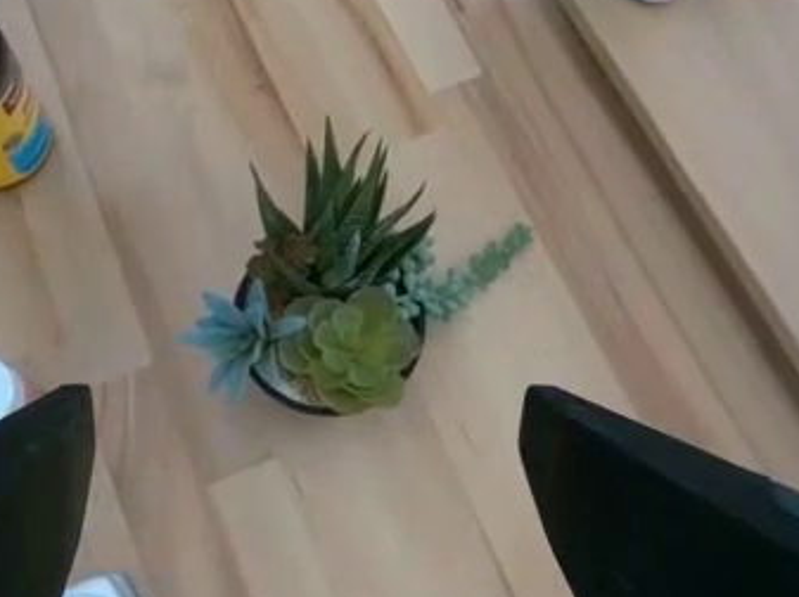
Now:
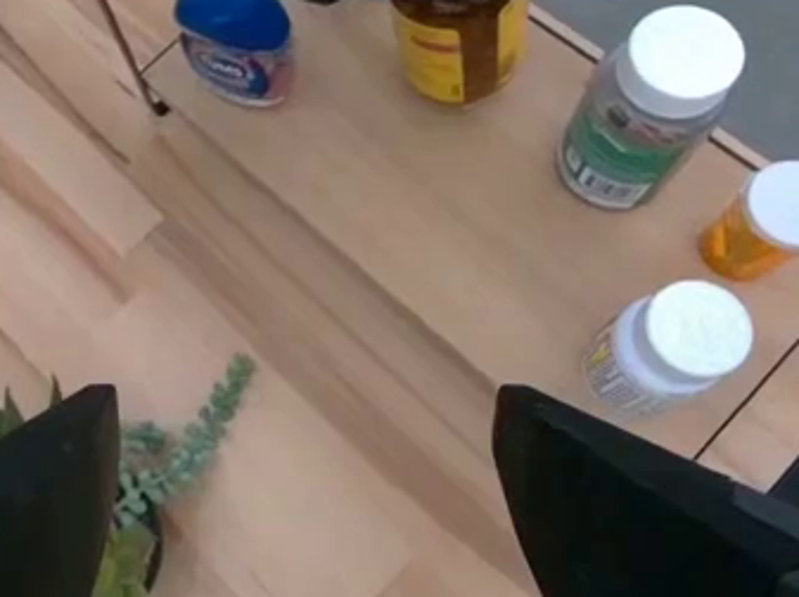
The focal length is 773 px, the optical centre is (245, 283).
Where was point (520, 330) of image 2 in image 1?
out of view
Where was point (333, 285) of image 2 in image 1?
[631, 199]
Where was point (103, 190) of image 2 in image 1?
[429, 25]
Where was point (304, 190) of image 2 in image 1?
[660, 92]
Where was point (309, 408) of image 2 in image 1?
[571, 301]
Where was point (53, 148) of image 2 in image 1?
out of view
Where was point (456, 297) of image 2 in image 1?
[783, 247]
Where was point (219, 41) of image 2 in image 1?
out of view
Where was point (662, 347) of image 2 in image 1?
out of view
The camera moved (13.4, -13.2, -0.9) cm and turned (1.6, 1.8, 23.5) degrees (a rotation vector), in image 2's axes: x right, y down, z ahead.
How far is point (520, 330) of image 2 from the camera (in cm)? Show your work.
Match in image 1: out of view, so can't triangulate
Depth by eye ~ 43.5 cm
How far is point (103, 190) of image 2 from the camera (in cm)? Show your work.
Match in image 1: (429, 25)
Lens distortion: small
With the camera's turn undone = (429, 25) rotated by (-1.6, -1.8, -23.5) degrees = (291, 3)
Parallax in x = 291 - 103 = 188 px
Pixels from centre = 291 - 245 = 46 px
Depth = (focal length * move right - pixels from centre * move ahead) / parallax = (773 * 13.4 - 46 * (-0.9)) / 188 = (10358.2 - (-41.4)) / 188 = 10399.6 / 188 = 55.3 cm
